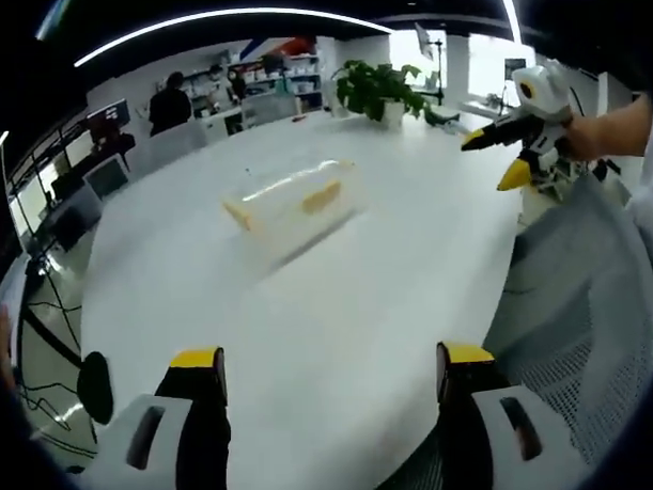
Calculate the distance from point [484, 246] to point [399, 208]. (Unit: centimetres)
15 centimetres
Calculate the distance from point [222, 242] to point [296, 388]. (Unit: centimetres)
24 centimetres
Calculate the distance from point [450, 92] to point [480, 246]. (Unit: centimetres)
548 centimetres
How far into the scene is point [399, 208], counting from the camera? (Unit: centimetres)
35 centimetres
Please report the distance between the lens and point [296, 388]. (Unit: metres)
0.17 metres
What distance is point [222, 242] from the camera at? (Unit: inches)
13 inches
